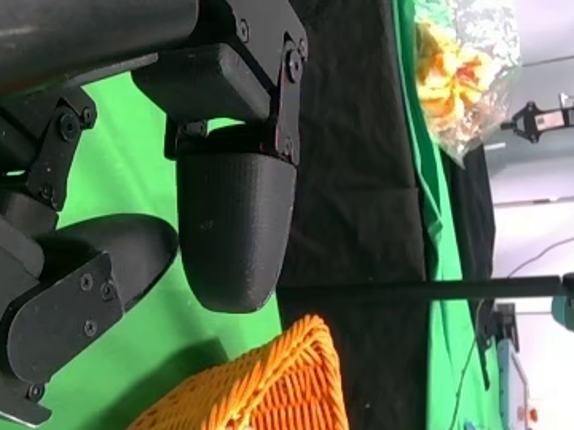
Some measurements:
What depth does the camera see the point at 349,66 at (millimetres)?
769 mm
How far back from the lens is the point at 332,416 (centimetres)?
42.5 cm
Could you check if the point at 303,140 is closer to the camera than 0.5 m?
No
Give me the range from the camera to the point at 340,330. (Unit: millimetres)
851 mm
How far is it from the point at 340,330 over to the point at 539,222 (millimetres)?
1059 mm
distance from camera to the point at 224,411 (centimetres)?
31.1 cm
